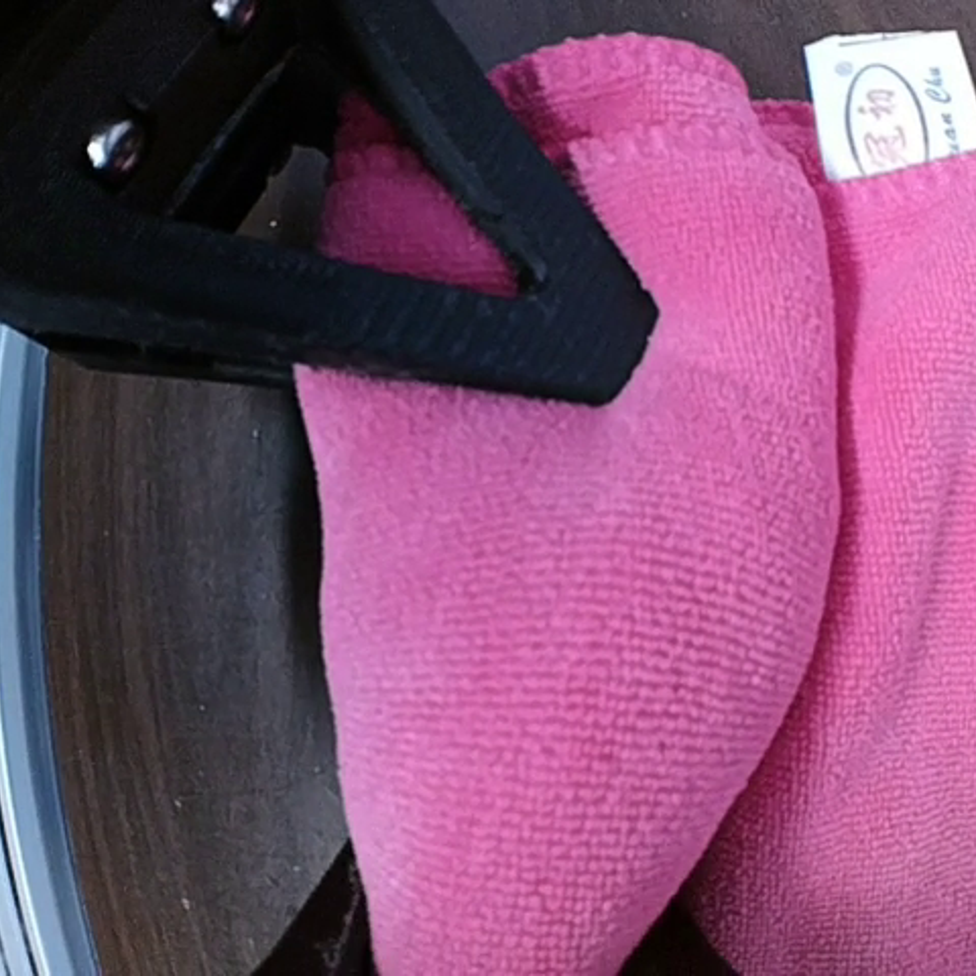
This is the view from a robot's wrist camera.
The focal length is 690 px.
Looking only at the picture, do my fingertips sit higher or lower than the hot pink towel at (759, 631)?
Lower
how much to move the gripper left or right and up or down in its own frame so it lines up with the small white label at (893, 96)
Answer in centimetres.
6.4 centimetres to the right, 11.0 centimetres up
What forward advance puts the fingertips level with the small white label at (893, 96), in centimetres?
About 3.9 centimetres
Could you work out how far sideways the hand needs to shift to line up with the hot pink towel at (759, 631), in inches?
1.1 inches to the right
